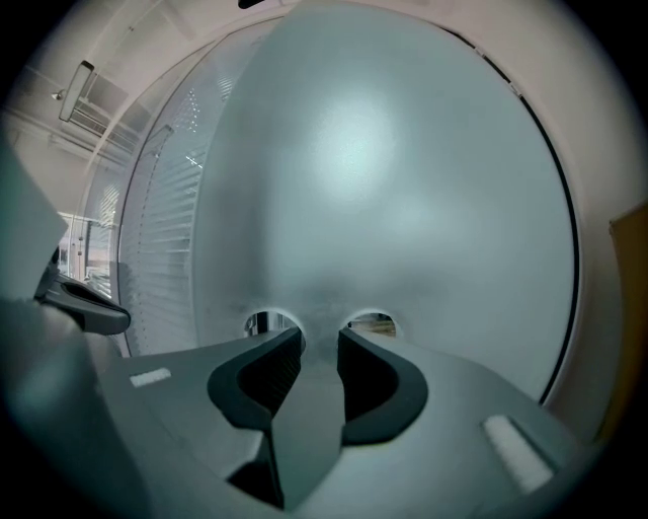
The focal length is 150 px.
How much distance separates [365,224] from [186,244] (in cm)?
26.2

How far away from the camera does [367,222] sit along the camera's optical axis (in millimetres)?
132

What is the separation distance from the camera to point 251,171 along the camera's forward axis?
0.635 feet

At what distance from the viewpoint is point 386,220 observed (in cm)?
13.2

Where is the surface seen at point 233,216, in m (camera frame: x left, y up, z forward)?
(0.122, 0.050, 0.190)

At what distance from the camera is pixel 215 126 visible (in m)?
0.21

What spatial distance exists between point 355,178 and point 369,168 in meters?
0.02

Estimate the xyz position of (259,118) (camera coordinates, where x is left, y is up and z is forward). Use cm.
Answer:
(10.8, 23.3, 20.2)

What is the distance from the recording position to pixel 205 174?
202mm

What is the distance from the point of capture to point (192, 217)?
19.8 cm

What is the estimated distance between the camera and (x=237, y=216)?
19.0 cm

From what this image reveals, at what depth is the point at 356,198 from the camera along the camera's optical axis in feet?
0.44

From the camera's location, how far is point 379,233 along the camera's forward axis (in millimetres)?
131

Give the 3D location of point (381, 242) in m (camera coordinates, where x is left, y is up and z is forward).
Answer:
(-0.052, 0.009, 0.131)
